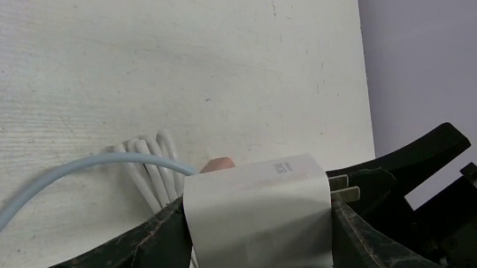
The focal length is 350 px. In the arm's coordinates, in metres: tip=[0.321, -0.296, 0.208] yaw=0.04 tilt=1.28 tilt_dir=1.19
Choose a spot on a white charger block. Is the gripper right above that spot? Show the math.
White charger block: pixel (258, 217)
Where the gripper would land: (264, 208)
Gap right in the picture ≈ -0.016 m
Gap up in the picture ≈ -0.004 m
Picture right, in the arm's axes = (cos(yaw), sin(yaw)) = (cos(0.04), sin(0.04)) = (0.999, 0.040)
Picture up, in the arm's axes = (-sin(yaw), cos(yaw)) = (-0.040, 0.999)
Move = gap right × picture right + gap up × picture up = -0.016 × (0.999, 0.040) + (-0.004) × (-0.040, 0.999) = (-0.016, -0.005) m
Goal = tip + move = (0.321, -0.296) + (-0.016, -0.005) = (0.305, -0.301) m
Length of the move = √((-0.016)² + (-0.005)²) = 0.017 m
Lined up (within 0.02 m)? 0.017 < 0.02, so yes
